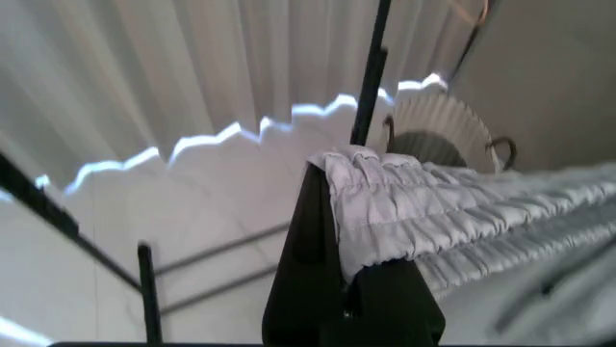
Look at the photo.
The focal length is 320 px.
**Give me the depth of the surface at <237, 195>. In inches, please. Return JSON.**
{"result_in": 51.4}

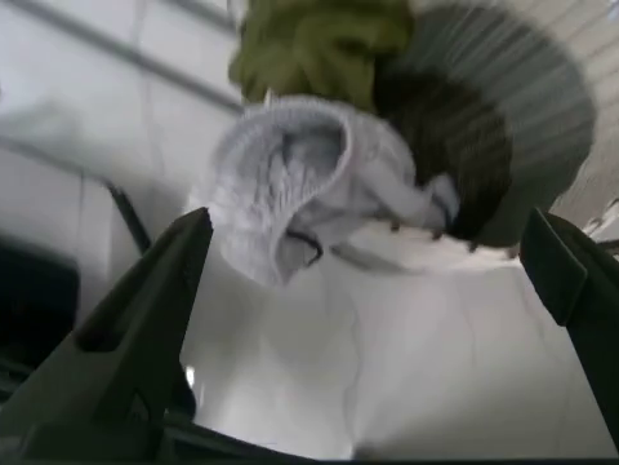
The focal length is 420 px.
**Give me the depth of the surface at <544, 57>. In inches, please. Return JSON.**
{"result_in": 22.8}

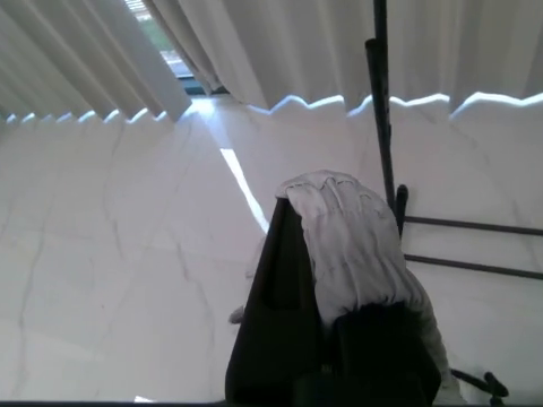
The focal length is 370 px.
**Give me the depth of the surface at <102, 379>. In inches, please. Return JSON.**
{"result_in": 49.7}

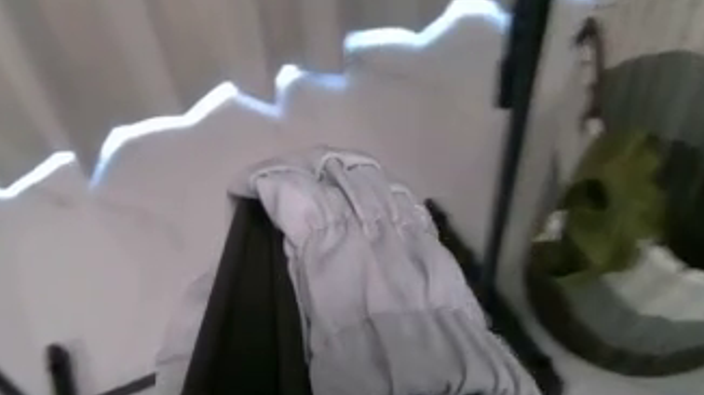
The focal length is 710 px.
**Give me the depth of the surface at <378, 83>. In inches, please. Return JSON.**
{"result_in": 61.8}

